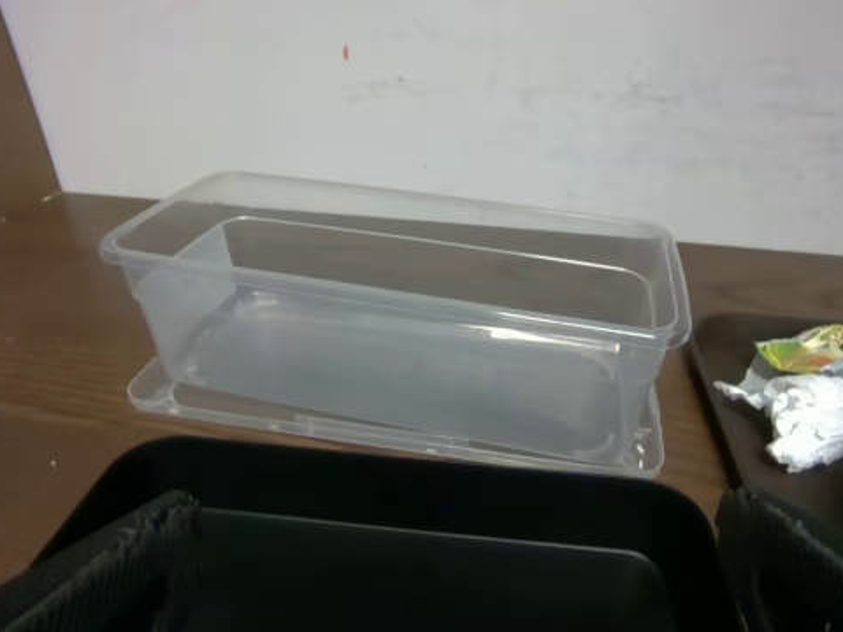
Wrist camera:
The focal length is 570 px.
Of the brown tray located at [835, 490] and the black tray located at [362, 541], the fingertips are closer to the black tray.
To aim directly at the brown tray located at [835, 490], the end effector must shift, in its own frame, down.
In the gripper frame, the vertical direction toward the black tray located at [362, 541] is down.
